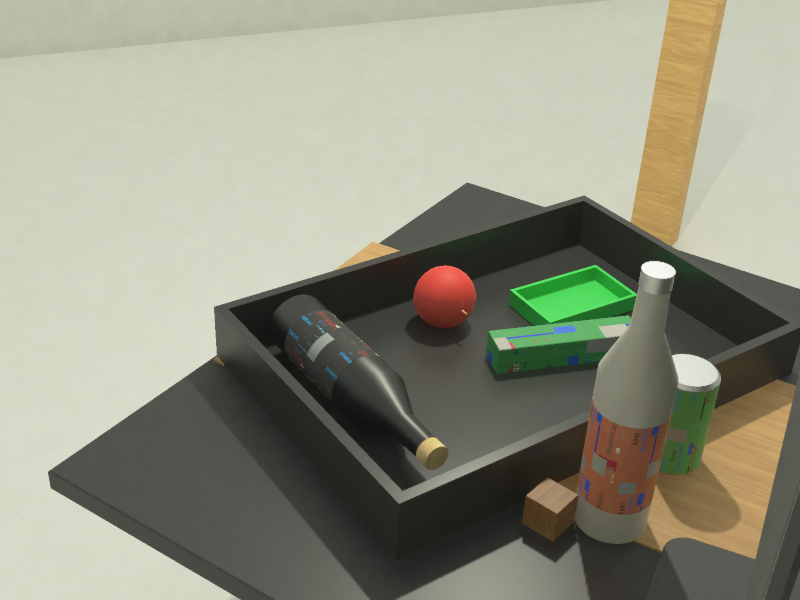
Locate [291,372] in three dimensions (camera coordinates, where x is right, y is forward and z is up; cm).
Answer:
(-13.2, 131.4, -8.8)

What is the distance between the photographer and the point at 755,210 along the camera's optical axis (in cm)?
314.4

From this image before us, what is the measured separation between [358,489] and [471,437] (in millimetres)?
183

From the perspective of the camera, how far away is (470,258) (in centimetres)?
149.8

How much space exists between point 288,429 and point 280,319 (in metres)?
0.156

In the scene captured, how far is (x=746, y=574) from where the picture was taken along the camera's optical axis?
105.0cm

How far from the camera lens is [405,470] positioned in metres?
1.172

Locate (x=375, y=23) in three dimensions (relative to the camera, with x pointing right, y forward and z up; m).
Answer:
(-0.101, 4.439, 1.140)

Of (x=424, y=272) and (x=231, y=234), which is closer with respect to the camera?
(x=424, y=272)

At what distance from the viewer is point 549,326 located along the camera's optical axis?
53.38 inches

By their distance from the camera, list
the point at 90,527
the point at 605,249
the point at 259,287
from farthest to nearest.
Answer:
the point at 259,287 → the point at 90,527 → the point at 605,249

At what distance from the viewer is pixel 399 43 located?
4.244m

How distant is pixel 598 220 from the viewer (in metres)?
1.562

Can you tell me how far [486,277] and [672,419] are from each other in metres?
0.444

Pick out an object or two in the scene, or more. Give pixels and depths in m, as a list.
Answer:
- box (553,344): 1.325 m

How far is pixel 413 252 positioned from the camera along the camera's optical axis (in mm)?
1429

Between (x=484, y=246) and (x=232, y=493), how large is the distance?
54.7 centimetres

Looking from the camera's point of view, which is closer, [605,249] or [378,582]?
[378,582]
